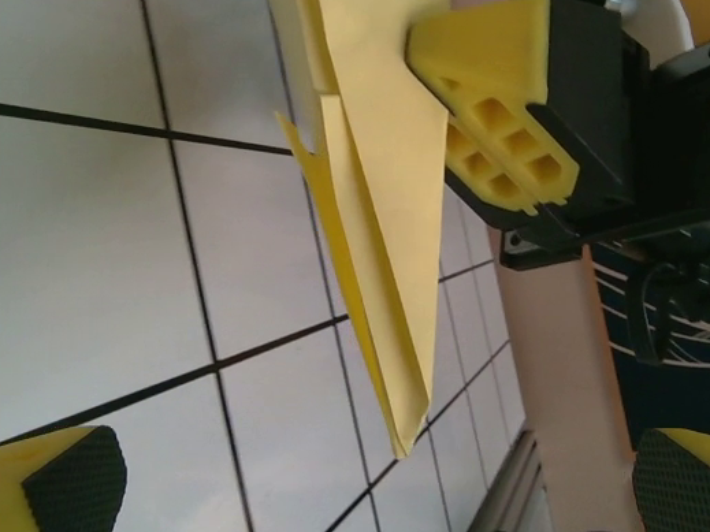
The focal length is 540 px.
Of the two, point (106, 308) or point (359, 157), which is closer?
point (359, 157)

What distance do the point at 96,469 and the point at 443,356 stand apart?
0.392 m

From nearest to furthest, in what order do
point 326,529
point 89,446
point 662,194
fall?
point 89,446 → point 662,194 → point 326,529

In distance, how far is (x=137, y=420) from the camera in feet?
0.631

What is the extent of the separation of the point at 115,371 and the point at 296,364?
105mm

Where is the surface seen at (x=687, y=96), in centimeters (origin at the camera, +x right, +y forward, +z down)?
(10.4, 16.4, -5.3)

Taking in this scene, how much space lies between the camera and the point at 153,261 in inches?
8.32

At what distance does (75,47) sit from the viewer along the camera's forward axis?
0.197m

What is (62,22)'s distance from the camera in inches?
7.63

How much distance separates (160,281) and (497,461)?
0.433 metres

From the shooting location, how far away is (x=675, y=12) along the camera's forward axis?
0.623ft

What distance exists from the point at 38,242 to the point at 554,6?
170 mm

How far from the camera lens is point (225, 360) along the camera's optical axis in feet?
0.771

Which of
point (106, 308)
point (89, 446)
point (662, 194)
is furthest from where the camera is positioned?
point (106, 308)

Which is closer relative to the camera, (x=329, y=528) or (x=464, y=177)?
(x=464, y=177)

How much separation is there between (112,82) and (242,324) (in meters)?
0.114

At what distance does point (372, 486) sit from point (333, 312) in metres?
0.106

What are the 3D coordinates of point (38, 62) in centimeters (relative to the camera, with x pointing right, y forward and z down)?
(-10.7, 18.3, -6.9)

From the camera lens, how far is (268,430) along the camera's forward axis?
0.252m

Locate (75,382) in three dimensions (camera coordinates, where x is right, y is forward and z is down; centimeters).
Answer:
(-8.9, 17.6, 3.7)

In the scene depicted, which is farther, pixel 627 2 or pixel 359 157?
pixel 627 2

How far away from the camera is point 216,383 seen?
22.9 cm

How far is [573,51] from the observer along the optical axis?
144 millimetres
